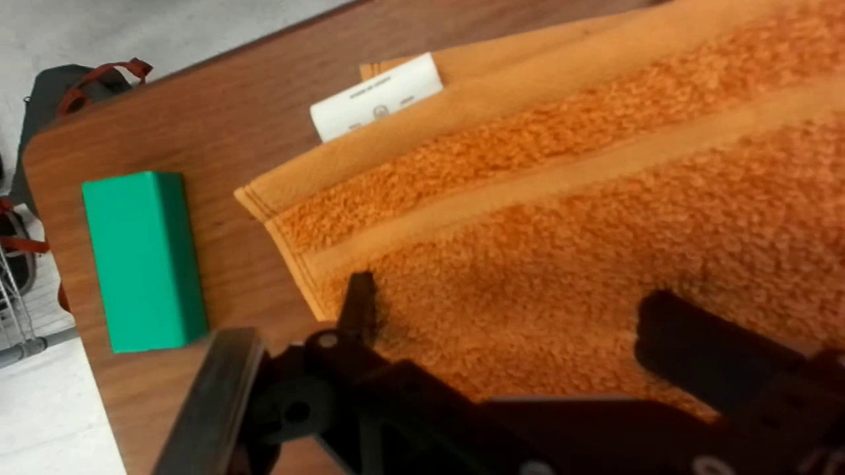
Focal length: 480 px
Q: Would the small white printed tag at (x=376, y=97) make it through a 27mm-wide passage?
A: yep
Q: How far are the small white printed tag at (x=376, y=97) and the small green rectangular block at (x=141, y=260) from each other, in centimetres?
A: 9.9cm
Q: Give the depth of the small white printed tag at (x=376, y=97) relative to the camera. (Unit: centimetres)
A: 15.5cm
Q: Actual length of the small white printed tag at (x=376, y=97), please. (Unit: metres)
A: 0.044m
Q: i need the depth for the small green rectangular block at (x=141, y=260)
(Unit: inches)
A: 6.6in
